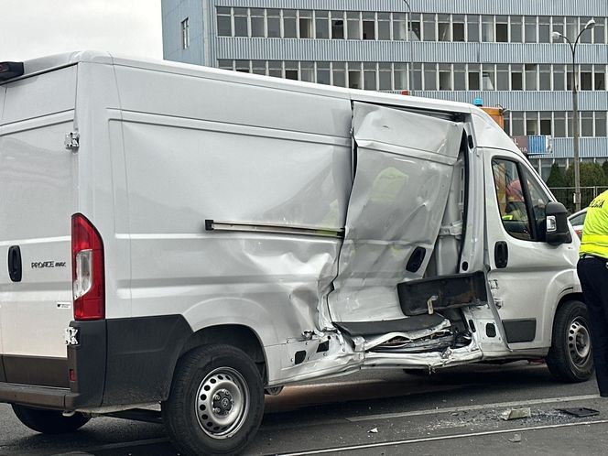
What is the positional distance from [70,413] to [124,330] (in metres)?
0.80

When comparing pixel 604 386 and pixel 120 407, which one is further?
pixel 604 386

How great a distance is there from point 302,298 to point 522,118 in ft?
195

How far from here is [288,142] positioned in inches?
282

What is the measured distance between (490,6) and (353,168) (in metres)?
58.2

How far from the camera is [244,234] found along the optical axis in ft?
22.3

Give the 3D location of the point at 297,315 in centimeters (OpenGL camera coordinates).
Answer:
(-5, -63, -711)

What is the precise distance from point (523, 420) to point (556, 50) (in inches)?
2391

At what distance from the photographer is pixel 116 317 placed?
602 cm

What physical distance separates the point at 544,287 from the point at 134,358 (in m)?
4.26

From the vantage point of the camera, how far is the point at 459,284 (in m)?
8.42

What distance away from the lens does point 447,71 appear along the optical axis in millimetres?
62688

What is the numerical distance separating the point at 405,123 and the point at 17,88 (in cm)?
305

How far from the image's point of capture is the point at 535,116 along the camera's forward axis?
6462cm

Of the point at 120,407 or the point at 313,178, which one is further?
the point at 313,178

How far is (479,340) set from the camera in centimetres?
846

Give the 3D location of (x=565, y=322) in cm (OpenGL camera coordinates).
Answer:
(239, -87, -902)

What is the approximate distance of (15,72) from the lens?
6574mm

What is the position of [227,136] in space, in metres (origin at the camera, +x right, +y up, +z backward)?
(-0.52, 0.62, -6.76)

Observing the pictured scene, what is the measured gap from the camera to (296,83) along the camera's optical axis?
7219mm
